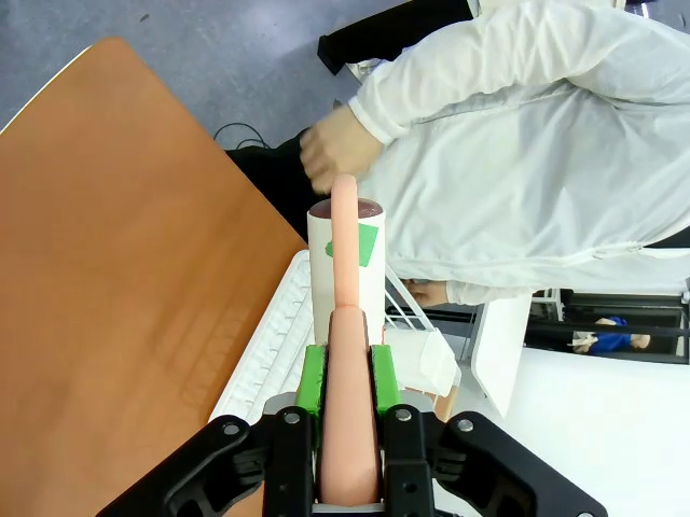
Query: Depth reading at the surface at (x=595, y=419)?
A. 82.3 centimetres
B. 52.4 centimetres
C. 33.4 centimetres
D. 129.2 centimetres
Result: D. 129.2 centimetres
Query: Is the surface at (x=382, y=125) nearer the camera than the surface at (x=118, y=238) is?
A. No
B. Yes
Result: A. No
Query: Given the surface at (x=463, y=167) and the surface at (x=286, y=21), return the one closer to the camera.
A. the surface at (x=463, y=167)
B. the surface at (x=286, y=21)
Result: A. the surface at (x=463, y=167)
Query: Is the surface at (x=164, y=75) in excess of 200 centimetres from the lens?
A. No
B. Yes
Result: A. No
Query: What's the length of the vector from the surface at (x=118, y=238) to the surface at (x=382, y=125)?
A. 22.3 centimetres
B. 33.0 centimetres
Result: B. 33.0 centimetres
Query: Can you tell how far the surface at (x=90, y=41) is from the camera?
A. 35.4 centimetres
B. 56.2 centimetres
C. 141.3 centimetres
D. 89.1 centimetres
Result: D. 89.1 centimetres
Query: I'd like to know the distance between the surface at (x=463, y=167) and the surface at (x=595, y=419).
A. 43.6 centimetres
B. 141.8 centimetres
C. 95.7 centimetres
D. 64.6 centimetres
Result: B. 141.8 centimetres
